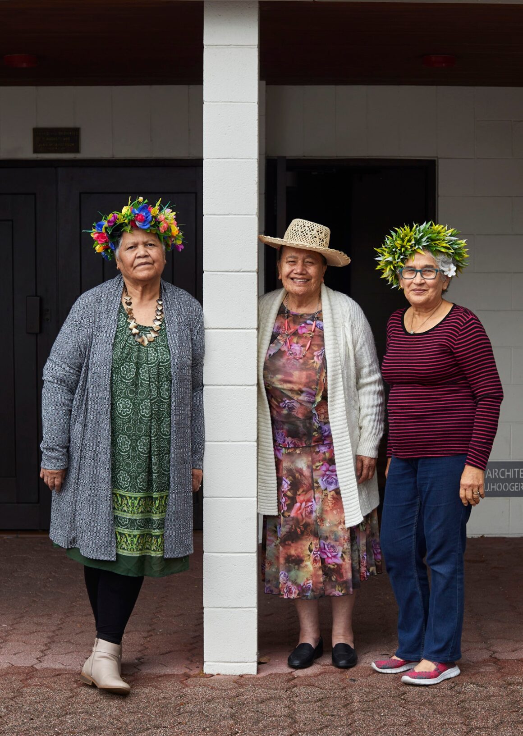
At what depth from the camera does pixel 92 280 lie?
21.7 ft

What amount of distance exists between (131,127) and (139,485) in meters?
3.35

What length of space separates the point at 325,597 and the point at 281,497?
54.6 inches

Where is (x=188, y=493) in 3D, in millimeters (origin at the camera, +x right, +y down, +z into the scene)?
(-307, 526, 3990)

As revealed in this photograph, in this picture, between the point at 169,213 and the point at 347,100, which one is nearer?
the point at 169,213

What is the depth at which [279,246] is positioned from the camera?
4.30 metres

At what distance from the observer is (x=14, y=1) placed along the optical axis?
4.30 meters

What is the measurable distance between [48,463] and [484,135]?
402 centimetres

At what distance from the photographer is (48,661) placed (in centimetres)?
425

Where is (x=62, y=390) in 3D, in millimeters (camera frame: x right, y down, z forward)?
(-812, 94, 3881)

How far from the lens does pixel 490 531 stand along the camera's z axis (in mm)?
6559

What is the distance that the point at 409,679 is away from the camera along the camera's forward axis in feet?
12.8

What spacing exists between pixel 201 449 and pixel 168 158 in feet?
9.83

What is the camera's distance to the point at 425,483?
13.0 feet

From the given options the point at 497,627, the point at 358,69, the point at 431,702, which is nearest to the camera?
the point at 431,702

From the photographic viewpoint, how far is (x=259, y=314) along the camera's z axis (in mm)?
4270

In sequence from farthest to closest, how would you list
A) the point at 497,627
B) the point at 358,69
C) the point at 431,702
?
the point at 358,69, the point at 497,627, the point at 431,702

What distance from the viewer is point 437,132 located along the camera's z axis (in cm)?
646

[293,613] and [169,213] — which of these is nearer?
[169,213]

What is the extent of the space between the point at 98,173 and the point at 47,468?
3.16 metres

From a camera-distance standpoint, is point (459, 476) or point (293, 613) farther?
point (293, 613)

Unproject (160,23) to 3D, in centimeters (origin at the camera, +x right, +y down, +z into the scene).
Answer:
(-49, -169, 467)

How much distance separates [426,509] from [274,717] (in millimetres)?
1039
